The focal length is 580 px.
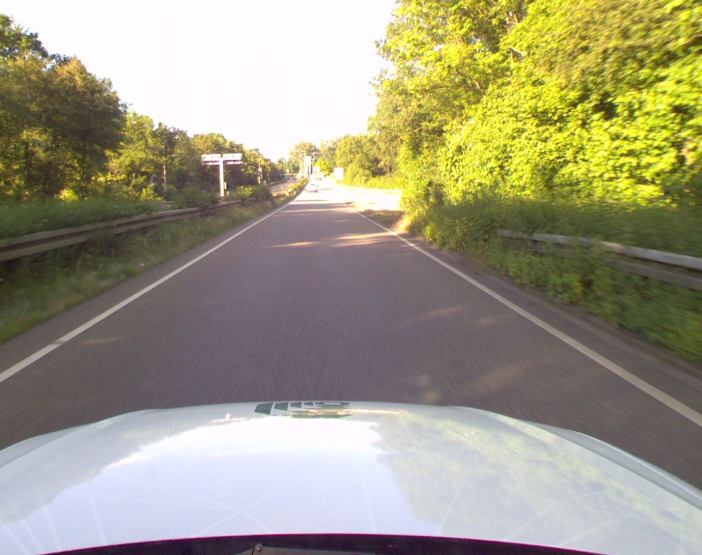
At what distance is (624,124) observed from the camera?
39.6ft

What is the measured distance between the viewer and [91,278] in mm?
9195

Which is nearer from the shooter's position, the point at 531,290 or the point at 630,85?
the point at 531,290

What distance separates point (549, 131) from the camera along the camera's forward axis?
46.4ft

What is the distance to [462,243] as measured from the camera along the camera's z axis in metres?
12.4

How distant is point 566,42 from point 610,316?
8082 mm

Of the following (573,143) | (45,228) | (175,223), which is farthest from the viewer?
(175,223)

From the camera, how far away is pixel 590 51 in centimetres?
1136

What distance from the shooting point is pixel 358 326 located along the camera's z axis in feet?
21.6

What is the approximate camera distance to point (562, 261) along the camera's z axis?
809 centimetres

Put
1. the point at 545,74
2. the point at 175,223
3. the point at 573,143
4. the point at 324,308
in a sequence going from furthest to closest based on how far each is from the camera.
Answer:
the point at 175,223 → the point at 545,74 → the point at 573,143 → the point at 324,308

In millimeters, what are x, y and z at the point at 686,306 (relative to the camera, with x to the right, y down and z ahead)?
(3083, 215, 5867)

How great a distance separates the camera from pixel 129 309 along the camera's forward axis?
23.9ft

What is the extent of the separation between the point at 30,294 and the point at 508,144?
11.5m

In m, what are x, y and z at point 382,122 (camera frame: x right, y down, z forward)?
(1.52, -8.01, 29.77)

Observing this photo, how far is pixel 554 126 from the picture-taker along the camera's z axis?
1381cm

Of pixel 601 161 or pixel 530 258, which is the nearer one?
pixel 530 258

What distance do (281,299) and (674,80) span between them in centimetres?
731

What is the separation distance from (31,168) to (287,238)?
22.0 m

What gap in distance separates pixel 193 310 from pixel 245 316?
828mm

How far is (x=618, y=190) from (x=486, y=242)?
9.14ft

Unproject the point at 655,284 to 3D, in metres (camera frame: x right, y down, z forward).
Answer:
(3.01, 0.02, 6.24)

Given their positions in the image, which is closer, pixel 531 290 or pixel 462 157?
pixel 531 290
